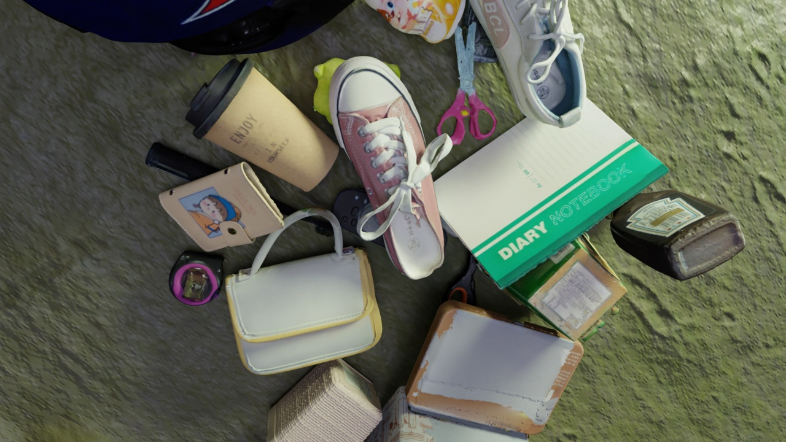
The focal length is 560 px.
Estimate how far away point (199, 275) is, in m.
0.601
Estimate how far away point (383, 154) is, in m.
0.521
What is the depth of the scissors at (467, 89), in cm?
60.5
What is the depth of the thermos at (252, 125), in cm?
56.5
